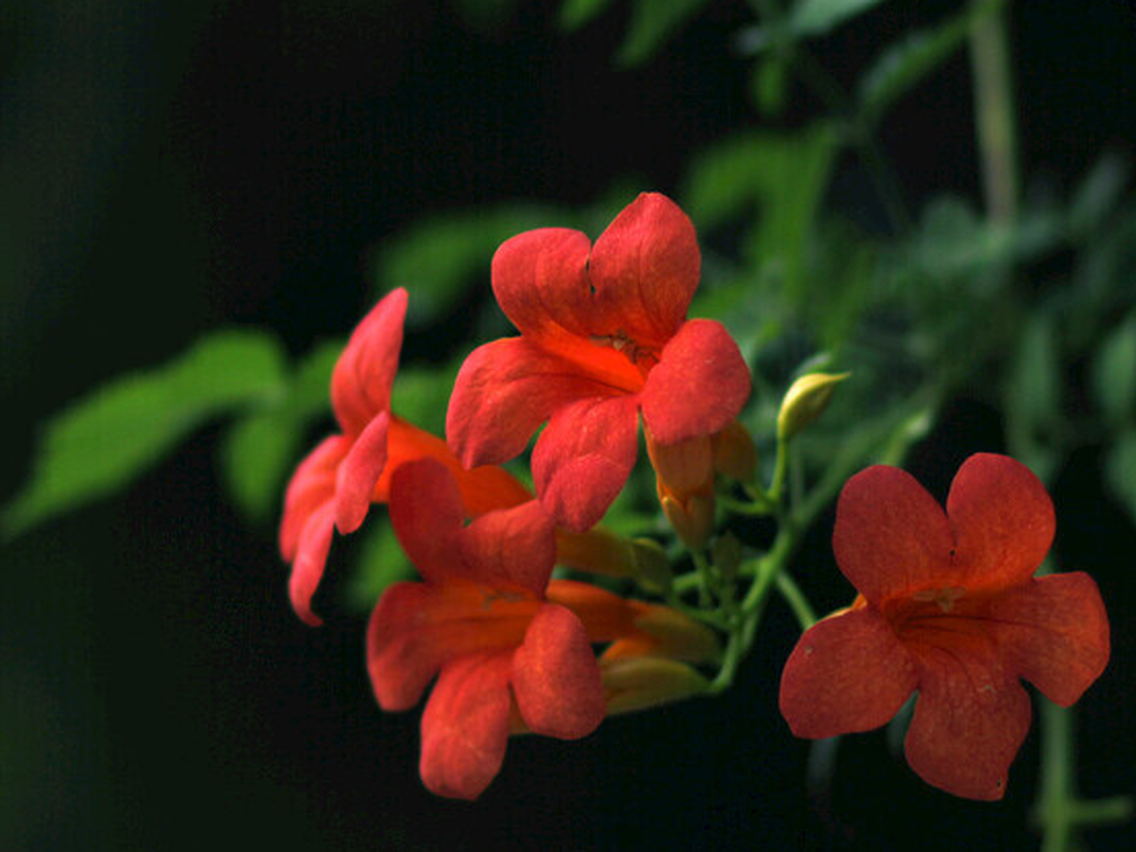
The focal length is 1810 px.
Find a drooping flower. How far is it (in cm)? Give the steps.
Position in the image: (947, 622)
Edge pixels: (910, 766), (1007, 459)
Span in pixels = sqrt((1007 - 910)^2 + (766 - 459)^2) = 322 px
True span: about 5.8 cm
Distance from the camera = focal length * true span / span in pixels = 1810 * 5.8 / 322 = 32.6 cm
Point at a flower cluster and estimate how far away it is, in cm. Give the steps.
Position in the image: (696, 439)
Edge pixels: (324, 439), (1102, 667)
Span in pixels = sqrt((1102 - 324)^2 + (667 - 439)^2) = 811 px
True span: about 15.1 cm
Distance from the camera = focal length * true span / span in pixels = 1810 * 15.1 / 811 = 33.7 cm
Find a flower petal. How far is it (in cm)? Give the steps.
Position in the image: (511, 398)
Edge pixels: (447, 433), (624, 363)
Span in pixels = sqrt((624 - 447)^2 + (433 - 363)^2) = 190 px
True span: about 3.6 cm
Distance from the camera = focal length * true span / span in pixels = 1810 * 3.6 / 190 = 34.3 cm
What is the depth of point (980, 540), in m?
0.326
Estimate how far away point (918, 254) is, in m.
0.492
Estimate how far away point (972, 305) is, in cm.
50.2
